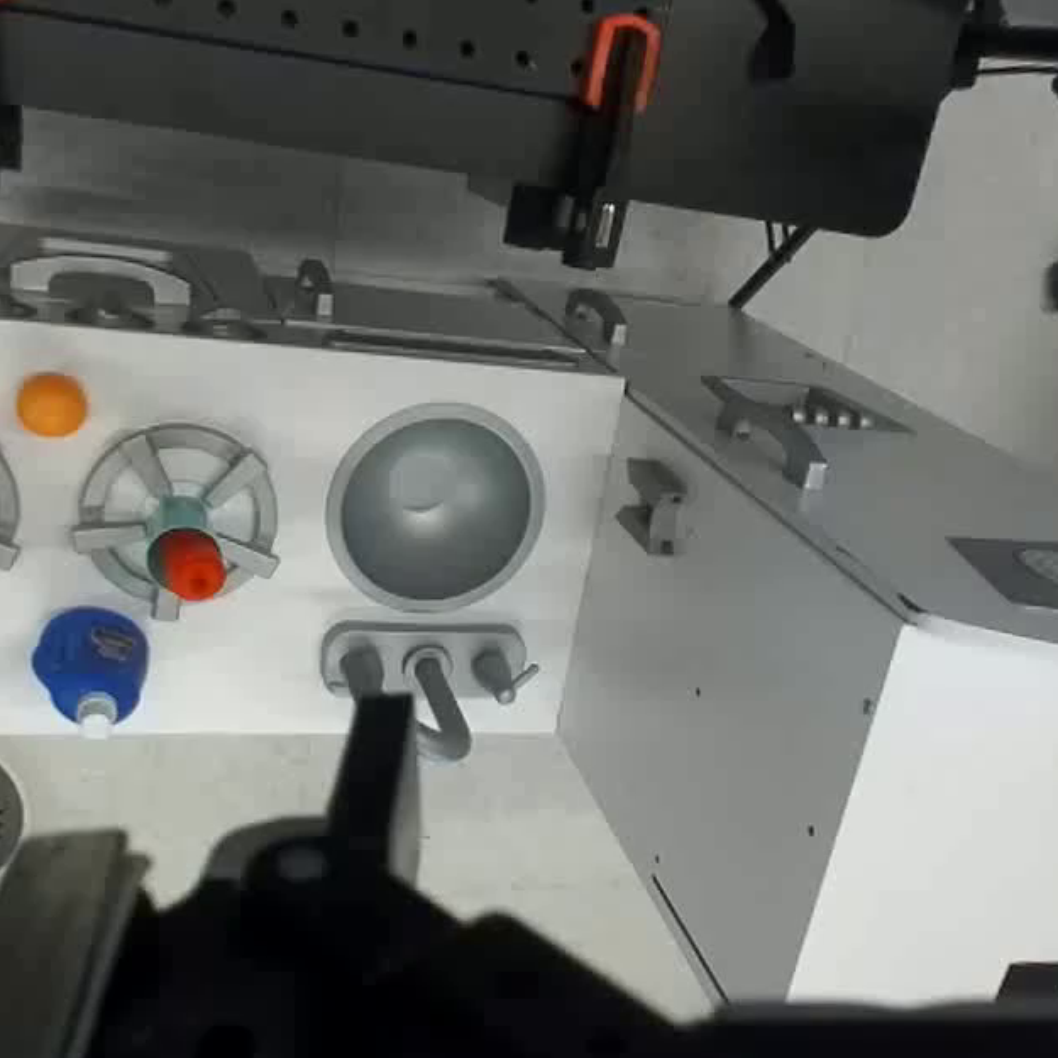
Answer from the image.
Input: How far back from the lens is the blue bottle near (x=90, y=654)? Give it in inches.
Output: 33.7 in
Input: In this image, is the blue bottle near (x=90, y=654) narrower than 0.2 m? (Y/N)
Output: Y
